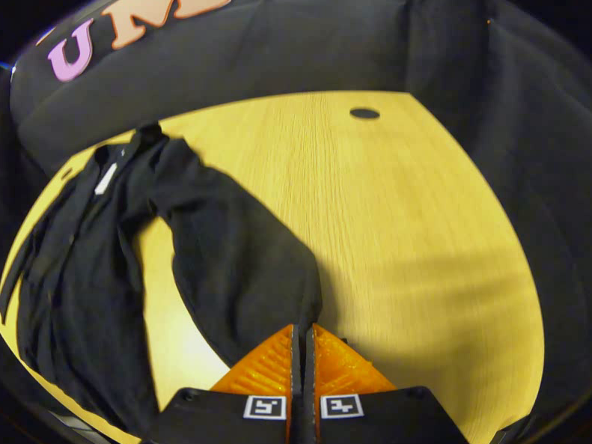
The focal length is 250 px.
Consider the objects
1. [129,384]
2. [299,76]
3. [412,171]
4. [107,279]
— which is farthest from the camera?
[299,76]

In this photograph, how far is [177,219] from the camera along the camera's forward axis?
10.03 inches

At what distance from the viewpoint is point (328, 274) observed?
0.670 feet

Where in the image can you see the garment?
(78, 281)

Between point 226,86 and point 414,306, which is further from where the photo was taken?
point 226,86

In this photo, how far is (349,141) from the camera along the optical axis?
0.337m

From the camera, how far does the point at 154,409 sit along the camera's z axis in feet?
0.414

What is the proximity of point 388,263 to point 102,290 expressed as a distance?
1.025 ft

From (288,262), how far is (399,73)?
607mm

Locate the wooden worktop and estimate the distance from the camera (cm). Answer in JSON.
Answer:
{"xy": [422, 243], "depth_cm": 21.1}

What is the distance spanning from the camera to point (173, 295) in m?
0.208

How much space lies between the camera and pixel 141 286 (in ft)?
0.716

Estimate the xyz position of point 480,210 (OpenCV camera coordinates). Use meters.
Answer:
(0.212, -0.024, 0.227)

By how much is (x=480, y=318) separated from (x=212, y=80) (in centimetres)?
75.4

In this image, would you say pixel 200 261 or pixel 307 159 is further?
pixel 307 159

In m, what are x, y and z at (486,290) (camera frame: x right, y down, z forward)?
(0.174, 0.063, 0.166)

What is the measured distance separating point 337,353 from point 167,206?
25.7 centimetres

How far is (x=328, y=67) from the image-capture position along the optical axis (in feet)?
1.625

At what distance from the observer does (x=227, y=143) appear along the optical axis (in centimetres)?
37.9
